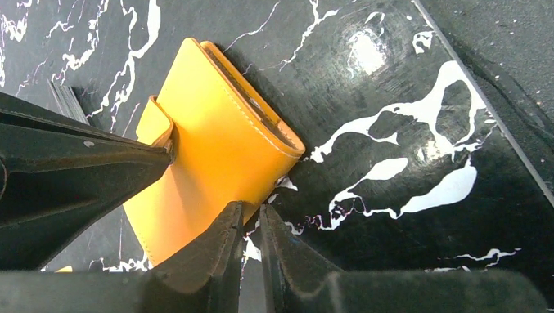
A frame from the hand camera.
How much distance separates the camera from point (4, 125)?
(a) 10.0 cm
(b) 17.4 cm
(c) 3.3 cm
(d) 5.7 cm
a
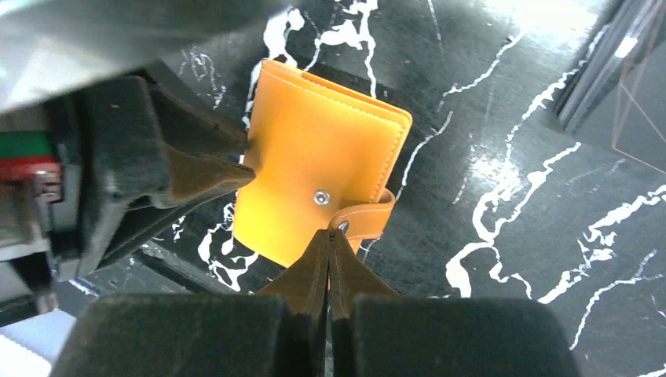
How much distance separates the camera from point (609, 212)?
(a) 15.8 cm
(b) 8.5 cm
a
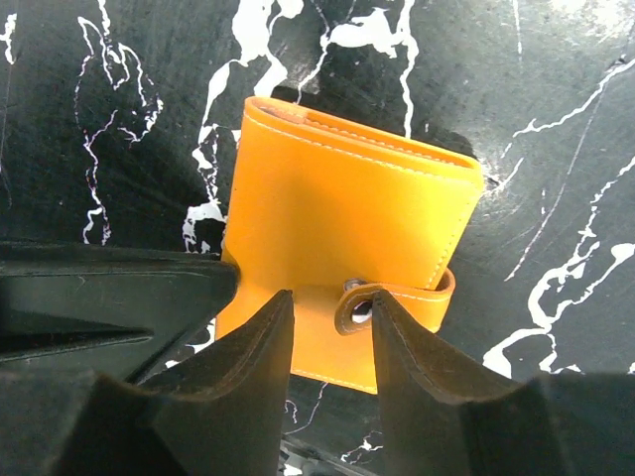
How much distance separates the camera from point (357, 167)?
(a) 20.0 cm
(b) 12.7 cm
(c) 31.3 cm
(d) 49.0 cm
b
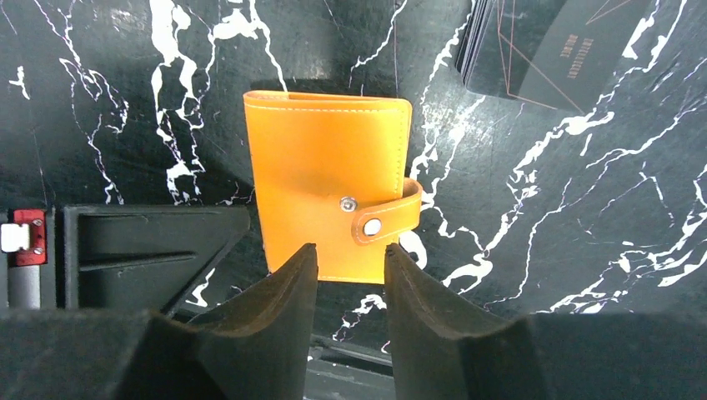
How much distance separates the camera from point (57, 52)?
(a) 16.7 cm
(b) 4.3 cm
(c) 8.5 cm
a
